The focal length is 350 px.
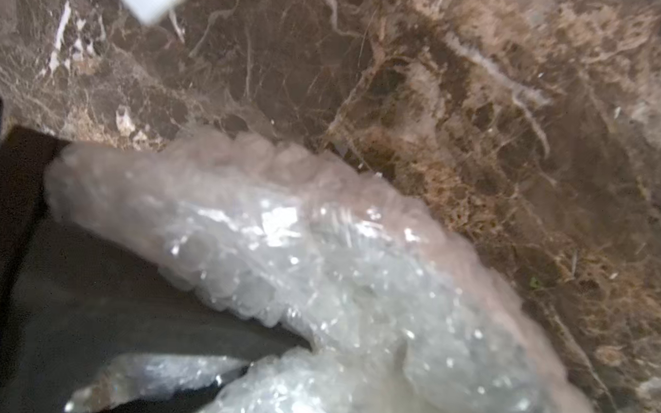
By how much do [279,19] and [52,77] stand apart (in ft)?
0.513

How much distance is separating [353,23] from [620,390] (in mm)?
175

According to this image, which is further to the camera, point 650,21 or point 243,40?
point 243,40

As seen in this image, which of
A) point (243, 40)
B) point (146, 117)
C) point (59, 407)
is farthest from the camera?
point (146, 117)

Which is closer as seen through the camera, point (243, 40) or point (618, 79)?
point (618, 79)

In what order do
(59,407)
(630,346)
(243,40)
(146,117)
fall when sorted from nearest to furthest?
(59,407)
(630,346)
(243,40)
(146,117)

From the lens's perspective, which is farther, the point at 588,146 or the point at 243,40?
the point at 243,40

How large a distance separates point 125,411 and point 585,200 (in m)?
0.163

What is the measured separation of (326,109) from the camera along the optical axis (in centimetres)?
16.4

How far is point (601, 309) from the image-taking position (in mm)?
122

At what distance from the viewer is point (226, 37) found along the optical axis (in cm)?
18.4

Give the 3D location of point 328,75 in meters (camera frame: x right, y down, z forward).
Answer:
(0.000, -0.055, 0.164)

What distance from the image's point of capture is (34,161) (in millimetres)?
78

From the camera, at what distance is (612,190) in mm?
123

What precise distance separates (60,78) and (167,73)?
0.271 ft

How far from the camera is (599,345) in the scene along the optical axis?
0.121 meters

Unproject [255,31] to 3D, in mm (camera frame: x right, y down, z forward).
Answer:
(-36, -78, 179)

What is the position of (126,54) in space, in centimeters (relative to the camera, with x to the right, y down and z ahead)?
(-11.3, -7.8, 20.7)

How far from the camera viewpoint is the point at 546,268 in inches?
5.08

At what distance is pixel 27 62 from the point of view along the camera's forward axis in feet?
0.777

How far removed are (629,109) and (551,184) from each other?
3.4cm

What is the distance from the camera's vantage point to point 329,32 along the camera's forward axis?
16.5 cm

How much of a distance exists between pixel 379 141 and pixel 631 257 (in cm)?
10.4
